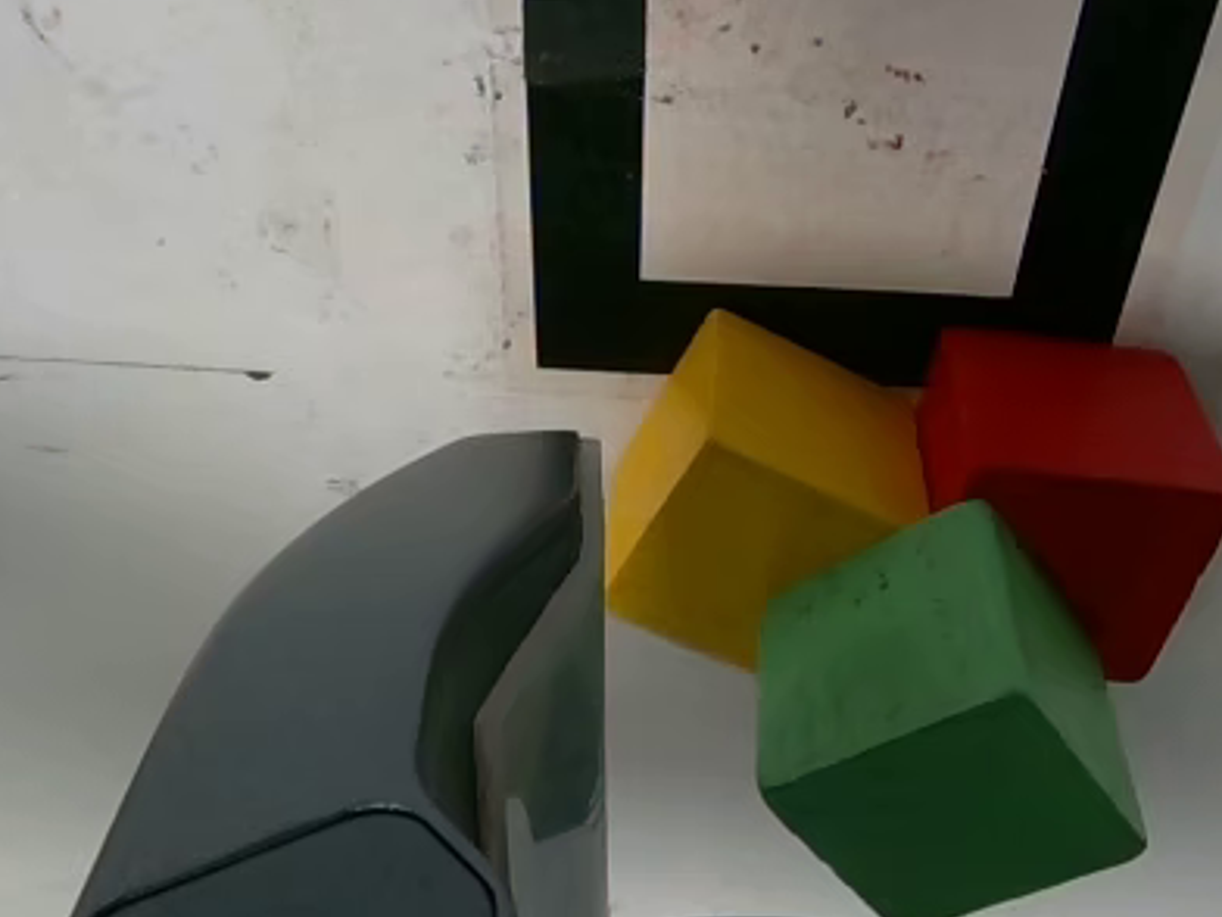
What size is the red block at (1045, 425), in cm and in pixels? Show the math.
Actual span ≈ 5.4 cm
Edges: (948, 332), (1200, 574)
Apparent span = √((1200 - 948)² + (574 - 332)²) = 349 px
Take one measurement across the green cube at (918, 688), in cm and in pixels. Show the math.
Actual span ≈ 5.4 cm
Edges: (872, 550), (990, 905)
Apparent span = √((990 - 872)² + (905 - 550)²) = 374 px
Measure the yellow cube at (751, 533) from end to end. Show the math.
Actual span ≈ 5.2 cm
Edges: (699, 646), (829, 366)
Apparent span = √((829 - 699)² + (646 - 366)²) = 309 px
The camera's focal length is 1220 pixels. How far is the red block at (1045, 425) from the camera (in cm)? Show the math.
Depth = focal length · actual span / apparent span = 1220 · 5.4 / 349 = 18.9 cm
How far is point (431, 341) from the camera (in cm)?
21.8
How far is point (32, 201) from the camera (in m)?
0.208
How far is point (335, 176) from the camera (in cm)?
19.9
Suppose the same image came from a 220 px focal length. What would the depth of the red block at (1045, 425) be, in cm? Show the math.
Depth = focal length · actual span / apparent span = 220 · 5.4 / 349 = 3.4 cm
